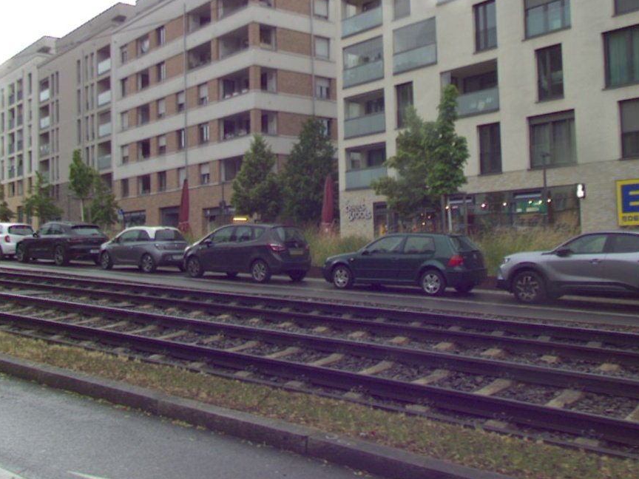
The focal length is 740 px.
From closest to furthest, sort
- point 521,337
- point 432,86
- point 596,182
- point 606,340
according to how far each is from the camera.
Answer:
point 606,340 < point 521,337 < point 596,182 < point 432,86

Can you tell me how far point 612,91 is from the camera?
30.4 metres

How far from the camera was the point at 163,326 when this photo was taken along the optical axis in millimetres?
10468

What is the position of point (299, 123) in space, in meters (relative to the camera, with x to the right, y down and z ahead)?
(-1.40, -7.89, 51.18)

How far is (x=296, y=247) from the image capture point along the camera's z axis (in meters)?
20.1

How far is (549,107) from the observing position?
3245 centimetres

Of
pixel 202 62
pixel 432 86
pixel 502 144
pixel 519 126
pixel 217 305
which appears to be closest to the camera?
pixel 217 305

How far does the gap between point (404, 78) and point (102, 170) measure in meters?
37.3

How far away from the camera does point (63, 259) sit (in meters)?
26.1

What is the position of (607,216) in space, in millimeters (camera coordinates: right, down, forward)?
(11593, -962, 30668)

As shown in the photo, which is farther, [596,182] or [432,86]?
[432,86]

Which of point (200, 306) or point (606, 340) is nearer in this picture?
point (606, 340)

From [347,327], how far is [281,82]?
1636 inches

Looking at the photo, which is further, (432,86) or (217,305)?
(432,86)

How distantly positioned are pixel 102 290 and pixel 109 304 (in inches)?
109

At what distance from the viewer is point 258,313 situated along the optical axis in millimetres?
13301

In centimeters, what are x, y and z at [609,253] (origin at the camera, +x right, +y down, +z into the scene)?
(567, 26, 1495)

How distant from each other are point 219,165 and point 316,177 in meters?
9.33

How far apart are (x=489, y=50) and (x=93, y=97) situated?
44799 mm

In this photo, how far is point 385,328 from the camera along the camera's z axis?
1162cm

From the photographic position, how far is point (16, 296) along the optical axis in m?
15.7

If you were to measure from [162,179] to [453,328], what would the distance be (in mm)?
50245

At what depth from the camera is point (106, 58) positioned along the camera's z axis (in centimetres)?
6787
